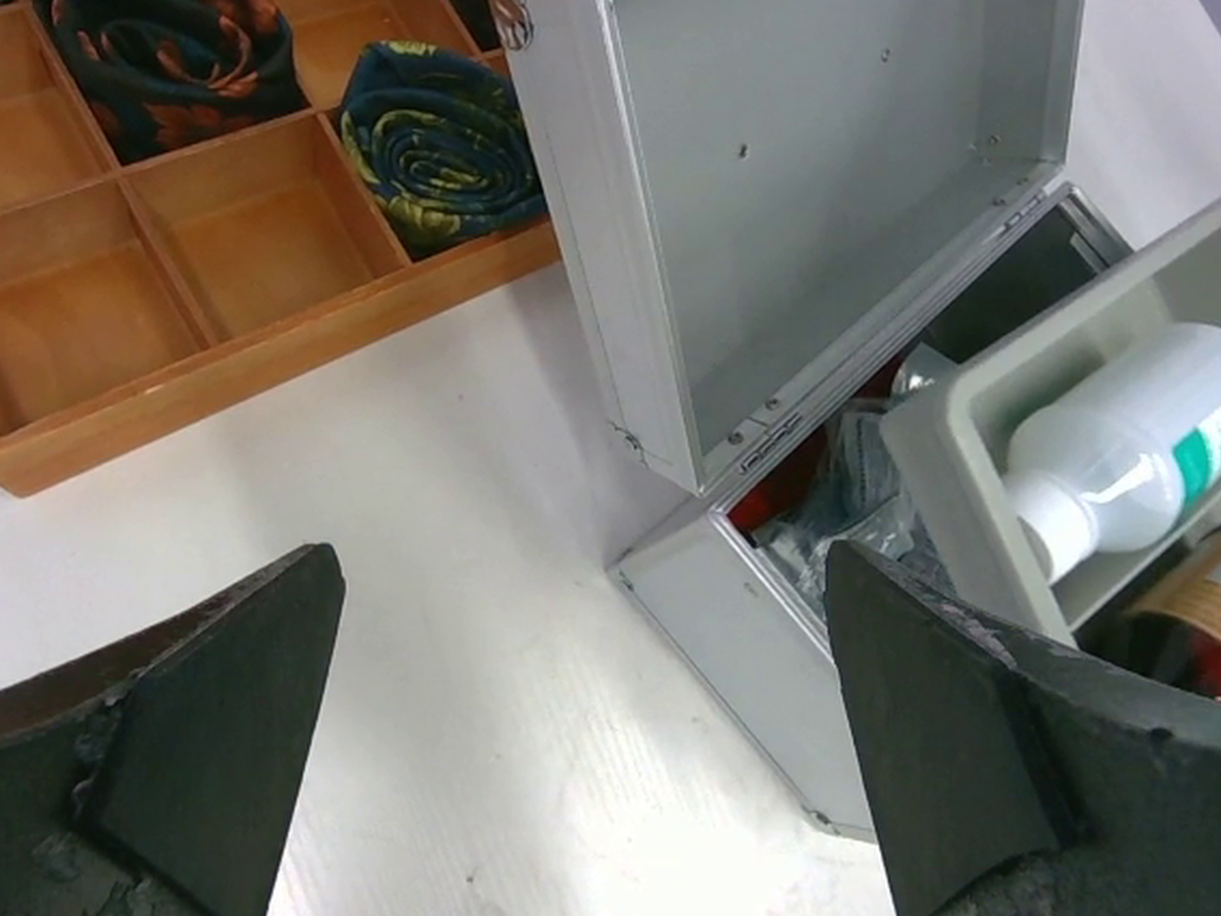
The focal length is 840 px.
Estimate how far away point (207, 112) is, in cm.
33.1
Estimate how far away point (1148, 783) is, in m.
0.063
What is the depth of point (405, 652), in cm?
35.0
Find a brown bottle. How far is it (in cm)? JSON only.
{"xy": [1191, 635], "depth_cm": 23.0}
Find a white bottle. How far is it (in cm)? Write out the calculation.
Position in the image: (1125, 452)
Edge pixels: (1091, 374), (1184, 509)
Size in pixels = √((1184 - 1091)² + (509 - 374)²) = 164 px
Real size ≈ 4.3 cm
Distance from the camera = focal length · real size / size in pixels = 840 · 4.3 / 164 = 22.0 cm
